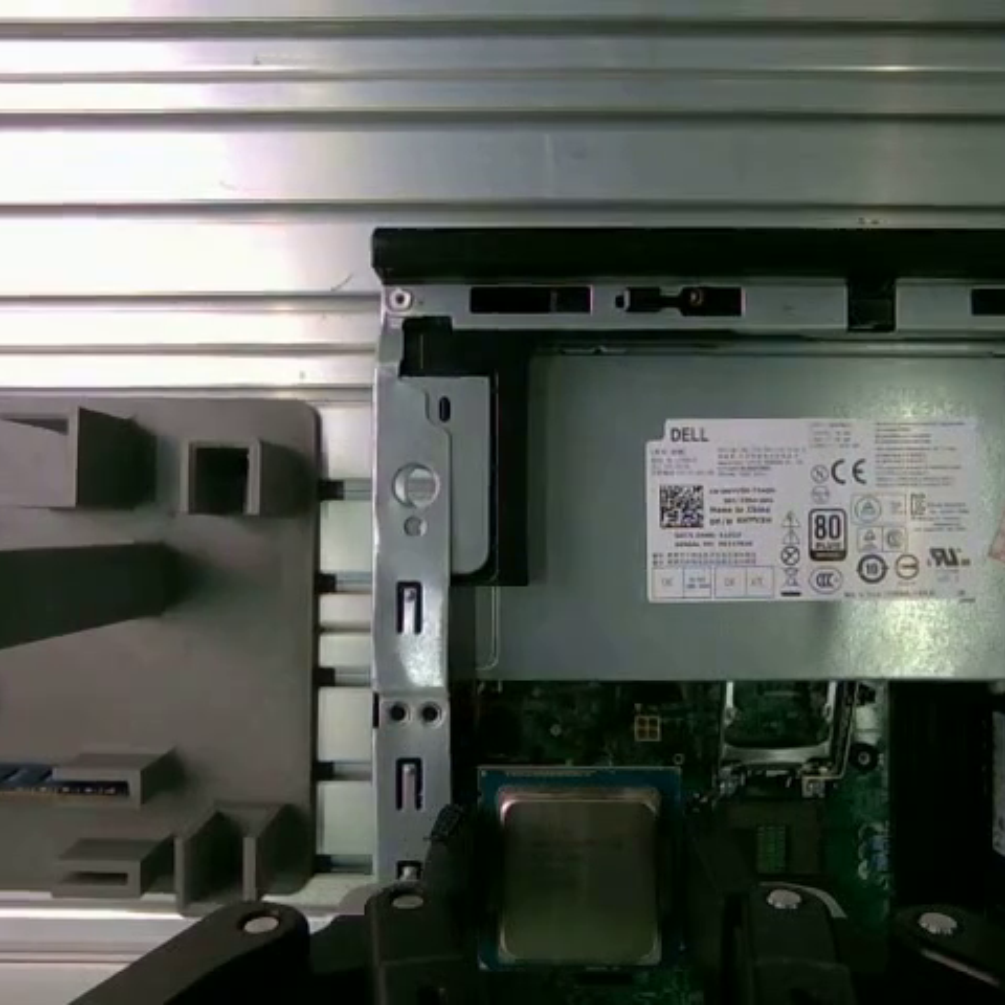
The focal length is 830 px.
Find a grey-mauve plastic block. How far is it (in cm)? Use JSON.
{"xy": [72, 652], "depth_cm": 34.6}
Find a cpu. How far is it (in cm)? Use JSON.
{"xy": [578, 872], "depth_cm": 14.7}
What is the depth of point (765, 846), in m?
0.330
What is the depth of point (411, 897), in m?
0.111
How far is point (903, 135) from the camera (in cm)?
35.3
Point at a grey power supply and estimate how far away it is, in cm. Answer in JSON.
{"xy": [763, 524], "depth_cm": 19.3}
